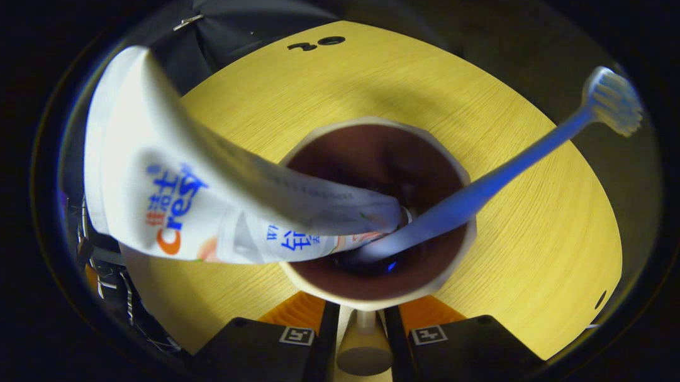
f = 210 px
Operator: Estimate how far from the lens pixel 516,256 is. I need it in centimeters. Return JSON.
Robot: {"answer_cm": 14}
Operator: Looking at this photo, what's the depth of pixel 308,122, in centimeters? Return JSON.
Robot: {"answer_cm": 24}
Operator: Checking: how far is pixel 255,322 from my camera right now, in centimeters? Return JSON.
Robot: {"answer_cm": 7}
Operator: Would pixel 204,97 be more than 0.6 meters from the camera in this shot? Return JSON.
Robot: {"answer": false}
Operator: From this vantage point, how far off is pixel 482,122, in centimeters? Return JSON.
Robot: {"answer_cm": 20}
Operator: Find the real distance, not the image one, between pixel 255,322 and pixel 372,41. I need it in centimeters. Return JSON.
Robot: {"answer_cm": 47}
